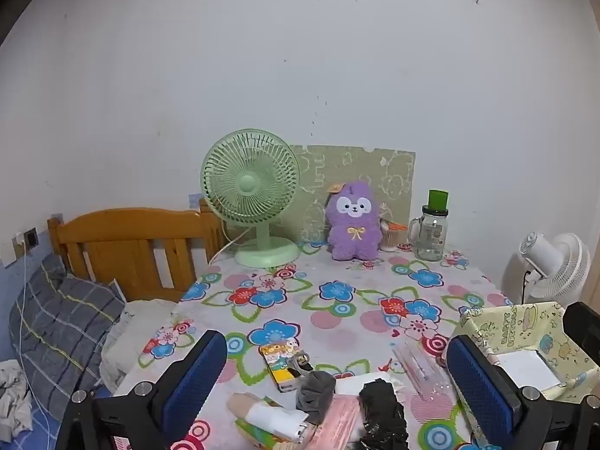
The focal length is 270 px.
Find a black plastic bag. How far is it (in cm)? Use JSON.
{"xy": [381, 449], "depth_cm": 20.1}
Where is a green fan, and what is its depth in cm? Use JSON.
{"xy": [249, 176], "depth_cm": 50.2}
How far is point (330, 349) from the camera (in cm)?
38.7
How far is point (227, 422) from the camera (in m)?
0.250
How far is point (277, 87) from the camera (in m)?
0.627
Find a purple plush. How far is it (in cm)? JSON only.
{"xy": [352, 209], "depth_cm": 68.3}
